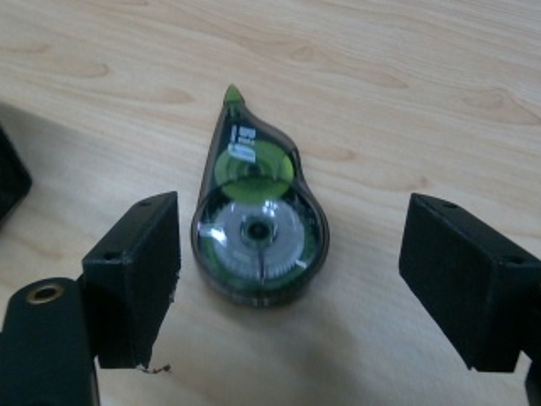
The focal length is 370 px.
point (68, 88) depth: 18 cm.
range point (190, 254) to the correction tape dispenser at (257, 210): 3 cm.
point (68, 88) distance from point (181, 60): 6 cm.
